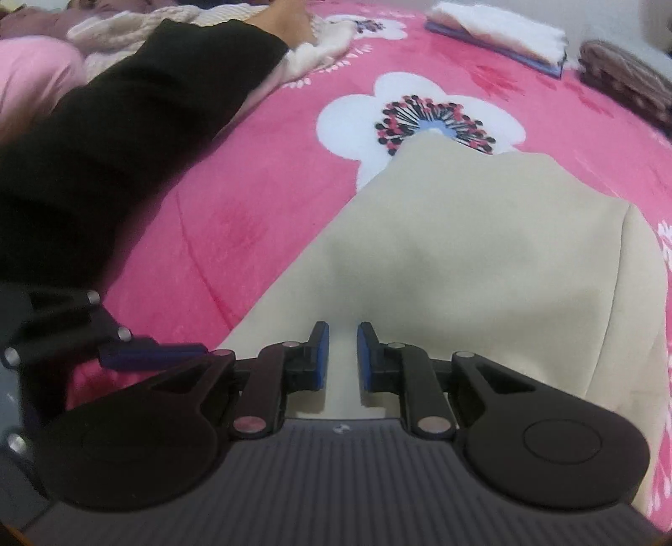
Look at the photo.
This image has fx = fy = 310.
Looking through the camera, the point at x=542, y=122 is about 11.9 in away.
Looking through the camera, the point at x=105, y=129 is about 6.9 in away.
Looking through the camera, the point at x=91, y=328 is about 4.4 in away.
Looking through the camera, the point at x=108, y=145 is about 6.9 in away.
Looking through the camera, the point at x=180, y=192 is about 10.0 in away.
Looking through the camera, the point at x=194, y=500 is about 1.3 in away.
